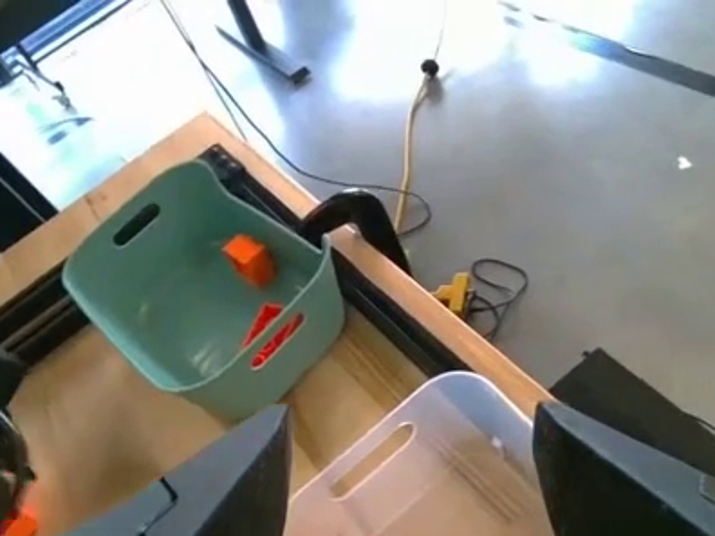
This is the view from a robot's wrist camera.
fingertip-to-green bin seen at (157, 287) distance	43.5 centimetres
